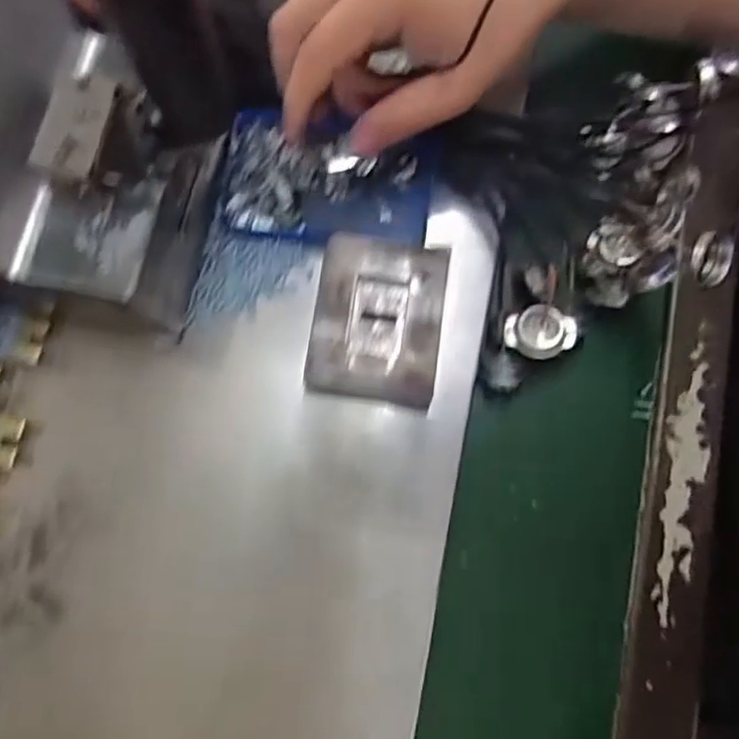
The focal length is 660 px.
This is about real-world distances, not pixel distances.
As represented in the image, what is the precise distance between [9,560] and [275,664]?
14.3cm

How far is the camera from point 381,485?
0.372 m

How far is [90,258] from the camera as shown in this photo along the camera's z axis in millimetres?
285

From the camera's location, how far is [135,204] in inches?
11.28

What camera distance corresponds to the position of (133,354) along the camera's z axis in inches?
14.60

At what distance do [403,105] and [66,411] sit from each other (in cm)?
23.9

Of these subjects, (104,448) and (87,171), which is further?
(104,448)

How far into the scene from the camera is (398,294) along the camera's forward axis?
1.121 feet

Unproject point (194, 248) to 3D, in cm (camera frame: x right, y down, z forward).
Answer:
(-9.1, -6.3, 34.3)

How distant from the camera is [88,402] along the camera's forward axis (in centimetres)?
36.4

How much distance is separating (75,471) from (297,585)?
13.1 cm

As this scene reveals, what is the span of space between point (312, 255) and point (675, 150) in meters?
0.208

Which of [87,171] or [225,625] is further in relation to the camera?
[225,625]

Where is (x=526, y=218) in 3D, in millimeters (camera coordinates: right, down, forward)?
(89, -86, 369)

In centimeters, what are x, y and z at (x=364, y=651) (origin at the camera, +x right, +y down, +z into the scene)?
(-0.3, 14.2, 34.9)

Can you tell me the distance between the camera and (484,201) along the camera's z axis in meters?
0.360

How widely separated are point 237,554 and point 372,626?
0.080 m

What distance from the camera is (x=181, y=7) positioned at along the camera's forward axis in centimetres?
21.8

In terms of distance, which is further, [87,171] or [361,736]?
[361,736]

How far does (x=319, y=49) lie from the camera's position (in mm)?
288

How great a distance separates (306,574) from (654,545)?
0.186 meters
